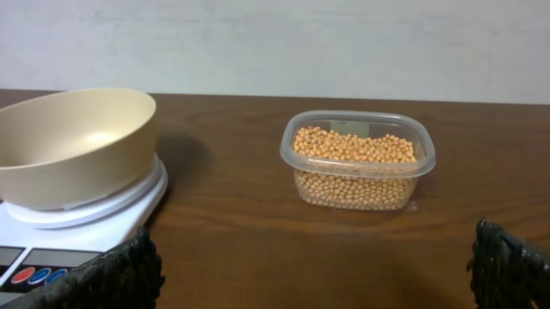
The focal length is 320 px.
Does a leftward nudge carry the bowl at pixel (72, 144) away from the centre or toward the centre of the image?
Away from the centre.
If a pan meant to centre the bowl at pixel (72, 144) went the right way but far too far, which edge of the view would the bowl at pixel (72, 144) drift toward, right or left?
Right.
